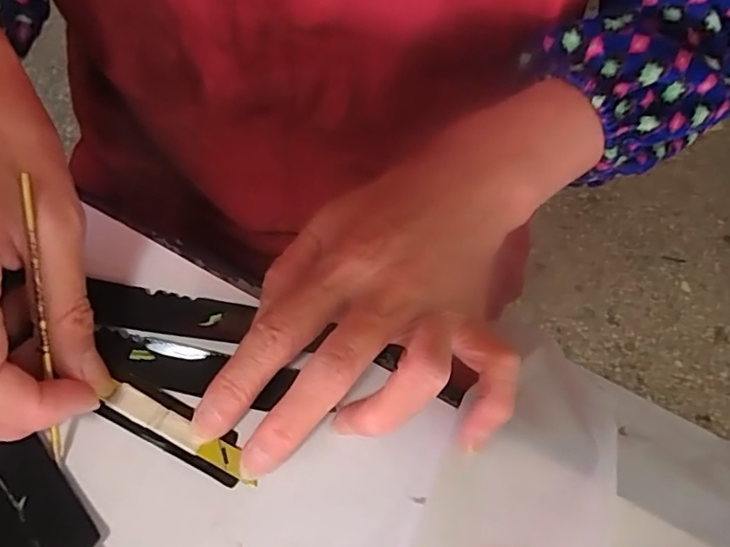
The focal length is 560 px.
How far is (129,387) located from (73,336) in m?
0.030

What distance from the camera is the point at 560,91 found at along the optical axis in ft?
0.860

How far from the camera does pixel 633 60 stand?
26.1cm

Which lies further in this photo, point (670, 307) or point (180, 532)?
point (670, 307)

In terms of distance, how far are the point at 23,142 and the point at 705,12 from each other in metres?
0.297

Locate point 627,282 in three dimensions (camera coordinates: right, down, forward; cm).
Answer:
(54.2, 2.1, 119.9)

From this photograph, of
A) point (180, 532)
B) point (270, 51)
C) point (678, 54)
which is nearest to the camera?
point (180, 532)

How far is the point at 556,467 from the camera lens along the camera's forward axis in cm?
21.3

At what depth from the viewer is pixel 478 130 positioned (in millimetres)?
255

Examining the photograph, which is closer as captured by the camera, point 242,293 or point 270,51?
point 242,293

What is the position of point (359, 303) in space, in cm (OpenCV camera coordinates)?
(-0.2, 1.1, 20.9)

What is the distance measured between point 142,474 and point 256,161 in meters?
0.232

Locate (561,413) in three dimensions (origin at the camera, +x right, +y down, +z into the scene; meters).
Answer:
(0.080, 0.057, 0.231)

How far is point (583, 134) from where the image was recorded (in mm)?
265

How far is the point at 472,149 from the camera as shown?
9.87 inches

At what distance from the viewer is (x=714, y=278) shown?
1.232m

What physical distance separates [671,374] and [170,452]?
1.131 m

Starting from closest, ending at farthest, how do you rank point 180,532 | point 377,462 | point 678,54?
point 180,532 < point 377,462 < point 678,54

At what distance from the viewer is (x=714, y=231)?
4.284ft

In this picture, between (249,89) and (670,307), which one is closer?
(249,89)

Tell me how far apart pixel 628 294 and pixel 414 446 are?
1.101 m

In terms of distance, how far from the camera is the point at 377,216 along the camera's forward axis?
225mm

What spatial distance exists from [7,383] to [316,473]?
0.109 meters
